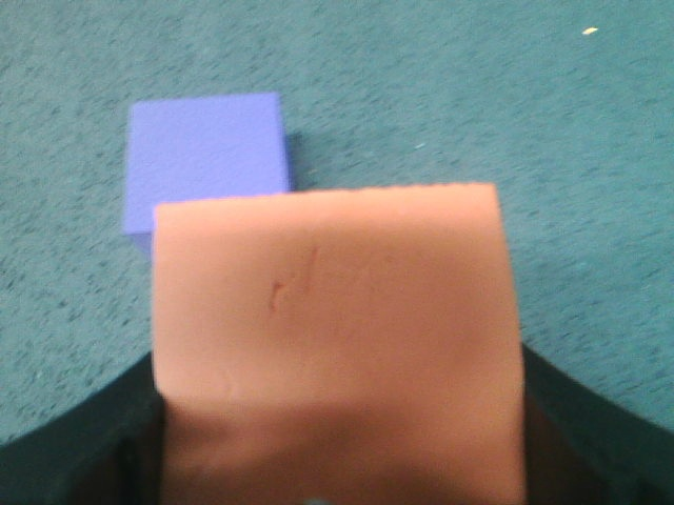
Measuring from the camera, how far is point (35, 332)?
0.232 meters

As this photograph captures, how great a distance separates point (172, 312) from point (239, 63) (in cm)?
24.4

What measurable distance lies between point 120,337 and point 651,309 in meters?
0.238

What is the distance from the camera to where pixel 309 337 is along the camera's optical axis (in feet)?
0.276

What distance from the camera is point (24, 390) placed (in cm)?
22.1

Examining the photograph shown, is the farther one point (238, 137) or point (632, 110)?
point (632, 110)

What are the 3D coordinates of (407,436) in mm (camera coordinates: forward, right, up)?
(83, 11, -33)

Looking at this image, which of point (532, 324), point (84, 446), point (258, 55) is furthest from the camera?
point (258, 55)

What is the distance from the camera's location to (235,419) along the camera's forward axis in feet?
0.272

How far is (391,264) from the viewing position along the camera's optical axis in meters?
0.086

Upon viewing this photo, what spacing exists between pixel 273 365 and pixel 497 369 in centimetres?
3.6

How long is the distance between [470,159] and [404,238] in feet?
0.647

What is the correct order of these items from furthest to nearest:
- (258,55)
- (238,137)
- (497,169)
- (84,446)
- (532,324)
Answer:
(258,55) > (497,169) > (532,324) > (238,137) > (84,446)

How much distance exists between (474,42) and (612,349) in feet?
0.612

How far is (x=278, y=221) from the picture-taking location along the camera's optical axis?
0.285ft

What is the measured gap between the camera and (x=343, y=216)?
0.087 meters

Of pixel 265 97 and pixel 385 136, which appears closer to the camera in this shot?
pixel 265 97

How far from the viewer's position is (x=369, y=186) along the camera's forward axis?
26.3cm

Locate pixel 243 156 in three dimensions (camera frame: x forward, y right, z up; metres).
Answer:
(0.202, -0.037, 0.028)

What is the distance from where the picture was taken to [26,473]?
2.45 inches

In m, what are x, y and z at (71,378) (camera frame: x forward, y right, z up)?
(0.224, -0.114, -0.064)

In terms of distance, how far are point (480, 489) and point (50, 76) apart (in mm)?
313

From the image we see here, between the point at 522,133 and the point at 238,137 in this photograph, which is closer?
the point at 238,137
